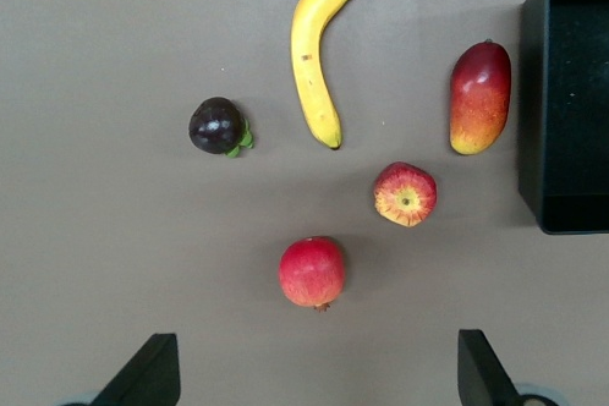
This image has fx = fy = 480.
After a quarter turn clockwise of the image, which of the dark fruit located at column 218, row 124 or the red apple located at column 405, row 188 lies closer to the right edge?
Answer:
the dark fruit
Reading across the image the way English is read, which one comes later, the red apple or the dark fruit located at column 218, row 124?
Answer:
the red apple
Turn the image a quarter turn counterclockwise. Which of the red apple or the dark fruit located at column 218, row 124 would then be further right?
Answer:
the red apple
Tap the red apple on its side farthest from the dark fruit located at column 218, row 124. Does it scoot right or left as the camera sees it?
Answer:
left
